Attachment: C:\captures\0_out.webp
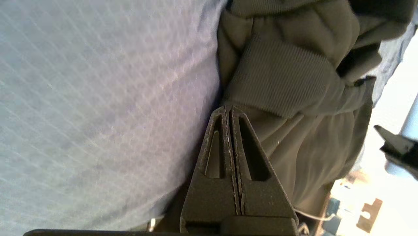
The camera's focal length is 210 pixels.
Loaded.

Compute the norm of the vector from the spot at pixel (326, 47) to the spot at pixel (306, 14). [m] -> 0.03
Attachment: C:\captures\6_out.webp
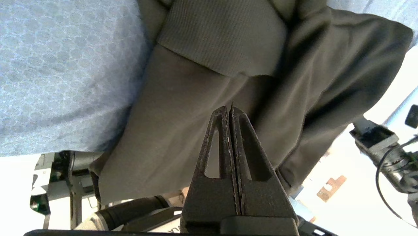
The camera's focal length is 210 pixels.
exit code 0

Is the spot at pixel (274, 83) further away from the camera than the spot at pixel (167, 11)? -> yes
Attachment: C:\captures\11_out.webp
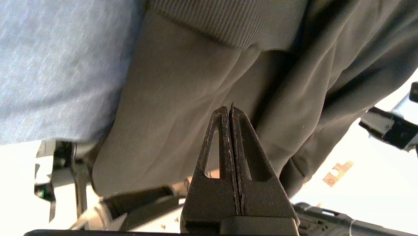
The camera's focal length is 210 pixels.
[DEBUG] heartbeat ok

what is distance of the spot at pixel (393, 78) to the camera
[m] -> 0.26
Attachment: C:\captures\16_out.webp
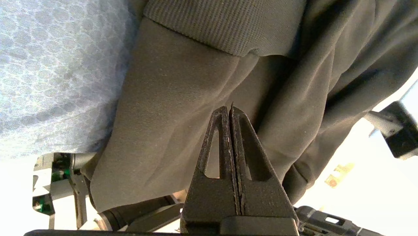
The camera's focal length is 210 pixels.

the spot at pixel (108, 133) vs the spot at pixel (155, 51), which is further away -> spot at pixel (108, 133)
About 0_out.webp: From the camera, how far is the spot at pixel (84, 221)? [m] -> 0.18
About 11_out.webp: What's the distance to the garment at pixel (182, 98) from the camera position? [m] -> 0.15
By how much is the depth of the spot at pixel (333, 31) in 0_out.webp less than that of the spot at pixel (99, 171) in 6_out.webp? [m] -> 0.03
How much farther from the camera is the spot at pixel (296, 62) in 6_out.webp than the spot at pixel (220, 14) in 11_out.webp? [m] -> 0.06
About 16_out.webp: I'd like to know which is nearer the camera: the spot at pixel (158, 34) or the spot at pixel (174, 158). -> spot at pixel (158, 34)
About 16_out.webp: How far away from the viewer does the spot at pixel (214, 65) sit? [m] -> 0.13
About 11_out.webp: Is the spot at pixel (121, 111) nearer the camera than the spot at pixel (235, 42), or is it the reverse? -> spot at pixel (235, 42)
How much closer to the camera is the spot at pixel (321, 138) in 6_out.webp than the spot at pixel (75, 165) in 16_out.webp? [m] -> 0.24
